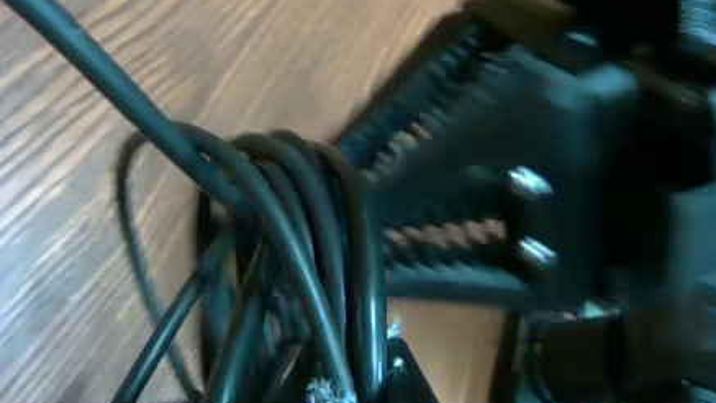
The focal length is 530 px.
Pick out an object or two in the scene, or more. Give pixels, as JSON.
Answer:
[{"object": "cables", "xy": [310, 238]}]

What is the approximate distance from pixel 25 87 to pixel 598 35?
0.26 metres

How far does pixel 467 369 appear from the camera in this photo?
0.39 metres

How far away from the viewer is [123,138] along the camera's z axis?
0.932 feet

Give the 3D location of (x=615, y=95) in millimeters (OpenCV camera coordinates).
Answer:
(51, -21, 104)

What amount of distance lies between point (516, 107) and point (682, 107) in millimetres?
30

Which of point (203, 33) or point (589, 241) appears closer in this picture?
point (589, 241)

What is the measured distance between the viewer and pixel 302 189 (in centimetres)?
10.2

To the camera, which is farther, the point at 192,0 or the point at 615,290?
the point at 192,0

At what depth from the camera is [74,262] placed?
0.25 metres

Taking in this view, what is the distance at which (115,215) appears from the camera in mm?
271

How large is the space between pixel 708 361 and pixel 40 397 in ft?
1.08

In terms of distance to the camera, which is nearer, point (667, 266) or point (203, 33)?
point (667, 266)

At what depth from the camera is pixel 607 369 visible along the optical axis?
33.4 cm

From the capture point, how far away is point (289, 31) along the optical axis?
1.246 feet

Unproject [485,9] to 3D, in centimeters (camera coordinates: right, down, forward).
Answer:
(3.5, -5.3, 14.4)

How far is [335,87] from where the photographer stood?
0.39 m
